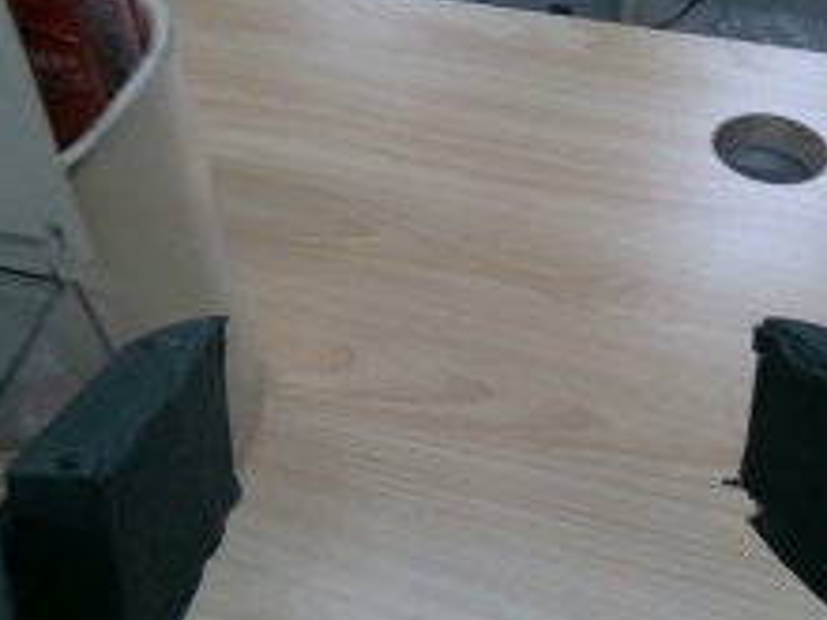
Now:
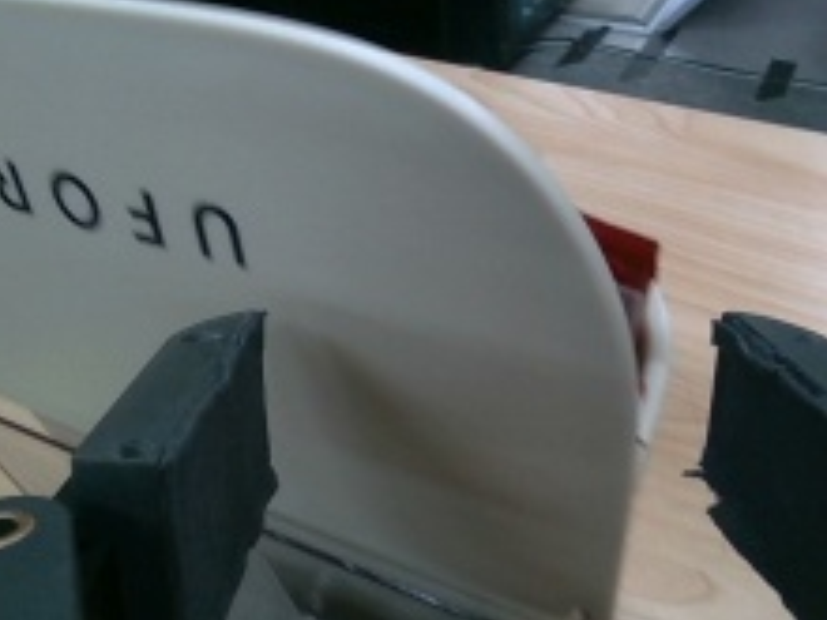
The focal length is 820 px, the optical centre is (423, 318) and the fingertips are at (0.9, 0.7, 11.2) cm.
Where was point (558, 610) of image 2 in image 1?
[40, 240]
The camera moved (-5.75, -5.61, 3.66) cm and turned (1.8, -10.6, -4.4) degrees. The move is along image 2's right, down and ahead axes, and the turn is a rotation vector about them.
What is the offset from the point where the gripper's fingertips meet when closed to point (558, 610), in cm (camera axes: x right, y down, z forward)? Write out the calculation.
In image 1: (40, 240)
Lens distortion: small
Without the rotation = (40, 240) rotated by (-1.8, 10.6, 4.4) degrees = (218, 248)
Parallax in y = 248 − 610 = -362 px
Pixels from centre = 248 − 318 = -70 px
Depth = (focal length × move down − pixels from centre × move ahead) / parallax = (820 × (-5.61) − (-70) × 3.66) / (-362) = (-4600.2 − (-256.2)) / (-362) = -4344 / (-362) = 12.0 cm
Right of the camera = (x − centre x) × depth / focal length = (558 − 423) × 12.0 / 820 = 2.0 cm
Down from the camera = (y − centre y) × depth / focal length = (610 − 318) × 12.0 / 820 = 4.3 cm
Offset = (right, down, depth) − fingertips = (2.0, 4.3, 12.0) − (0.9, 0.7, 11.2) = (1.1, 3.6, 0.8) cm
Is that point where the fingertips would close? no
